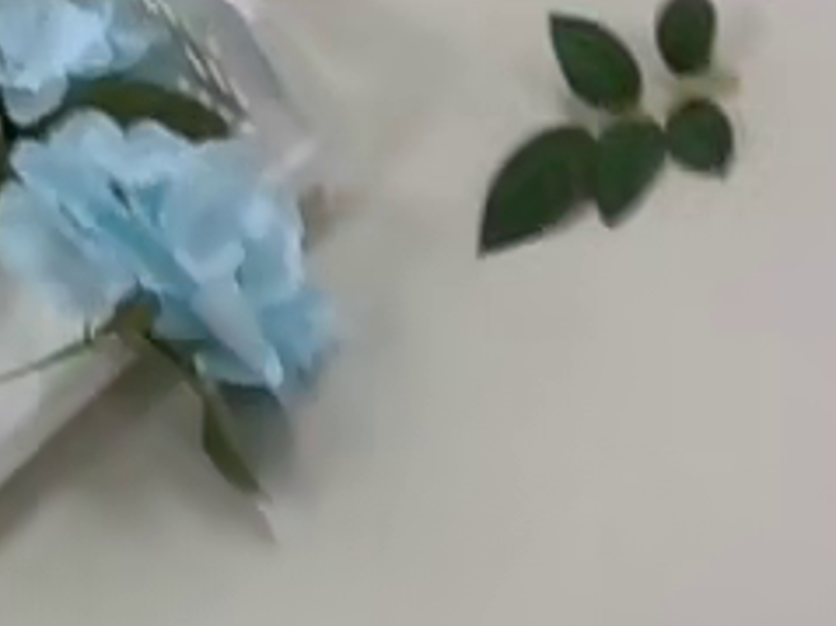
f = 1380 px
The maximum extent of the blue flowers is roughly 16 cm.
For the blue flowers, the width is 9 cm.
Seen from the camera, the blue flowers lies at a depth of 60 cm.
